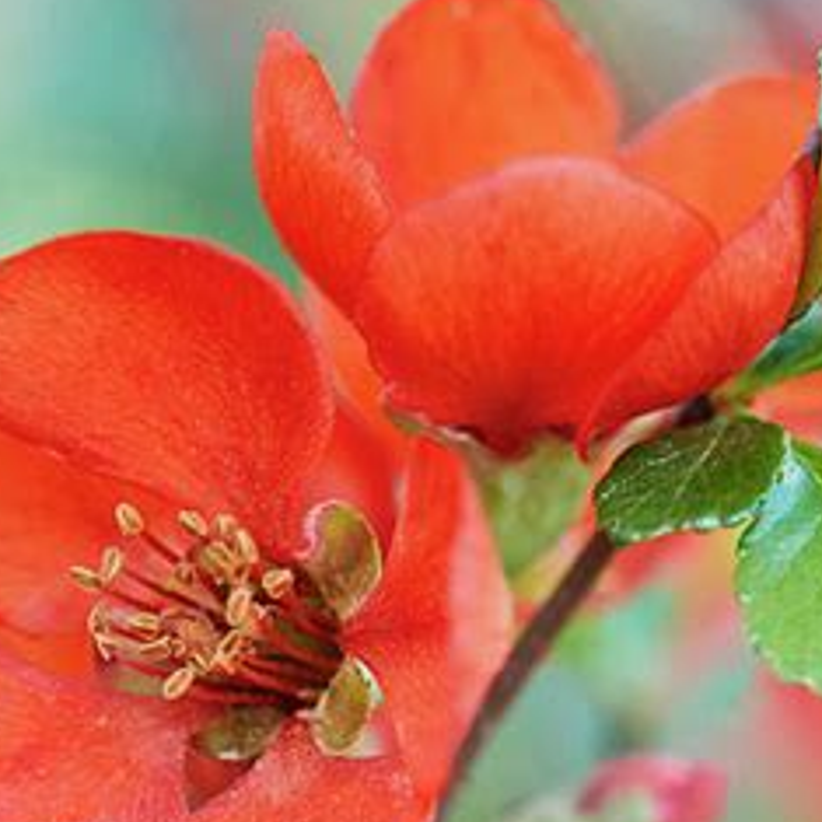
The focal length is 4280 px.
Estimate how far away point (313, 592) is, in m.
0.252
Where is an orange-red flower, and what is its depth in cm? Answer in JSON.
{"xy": [155, 582], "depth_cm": 25.5}
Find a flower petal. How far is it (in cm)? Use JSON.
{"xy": [155, 369], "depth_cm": 23.9}
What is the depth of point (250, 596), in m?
0.250
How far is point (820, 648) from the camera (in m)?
0.224
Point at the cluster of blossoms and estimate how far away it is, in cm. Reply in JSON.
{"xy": [323, 722], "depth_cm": 24.6}
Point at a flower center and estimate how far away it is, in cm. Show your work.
Location: (208, 613)
Endpoints: (75, 568), (337, 669)
Size in pixels = √((337 - 75)² + (669 - 568)²) = 281 px
Real size ≈ 1.7 cm
Distance from the camera = focal length · real size / size in pixels = 4280 · 1.7 / 281 = 25.9 cm
